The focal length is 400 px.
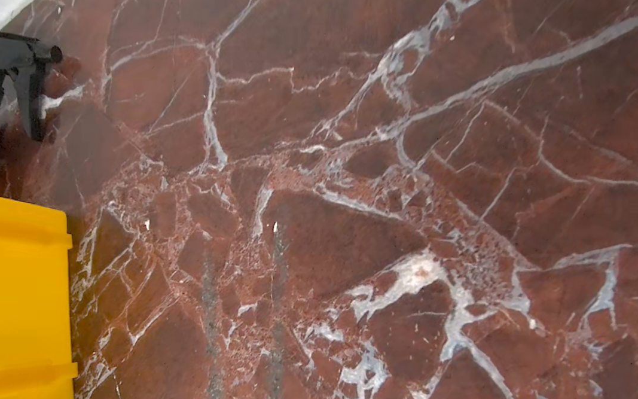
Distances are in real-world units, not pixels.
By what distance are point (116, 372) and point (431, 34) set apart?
0.919 ft

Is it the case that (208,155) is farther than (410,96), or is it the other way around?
(208,155)

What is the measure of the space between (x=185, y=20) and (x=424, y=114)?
18.8 cm

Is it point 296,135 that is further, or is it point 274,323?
point 296,135

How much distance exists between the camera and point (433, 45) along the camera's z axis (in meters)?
0.228

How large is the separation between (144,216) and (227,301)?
0.090m

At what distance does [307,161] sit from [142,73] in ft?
0.517

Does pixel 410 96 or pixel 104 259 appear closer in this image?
pixel 410 96

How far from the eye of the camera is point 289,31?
10.53 inches

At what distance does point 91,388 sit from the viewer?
26.9 centimetres

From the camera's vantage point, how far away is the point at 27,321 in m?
0.255

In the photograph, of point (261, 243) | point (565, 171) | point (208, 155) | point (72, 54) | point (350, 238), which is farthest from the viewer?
point (72, 54)

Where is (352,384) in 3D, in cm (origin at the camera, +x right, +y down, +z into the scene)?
(1.7, 9.2, 20.4)

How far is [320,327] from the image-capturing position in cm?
21.7

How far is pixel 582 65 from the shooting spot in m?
0.198

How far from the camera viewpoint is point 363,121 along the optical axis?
235 millimetres

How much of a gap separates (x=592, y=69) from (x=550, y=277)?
0.299 feet

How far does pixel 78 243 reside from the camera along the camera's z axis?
0.989 feet

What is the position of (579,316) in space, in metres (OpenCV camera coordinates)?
(0.113, 0.049, 0.175)

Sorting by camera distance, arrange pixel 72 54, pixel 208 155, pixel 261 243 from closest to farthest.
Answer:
pixel 261 243, pixel 208 155, pixel 72 54

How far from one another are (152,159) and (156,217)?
41 mm

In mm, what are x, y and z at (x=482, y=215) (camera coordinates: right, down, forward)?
(79, 9, 199)

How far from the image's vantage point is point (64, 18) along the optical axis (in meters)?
0.361
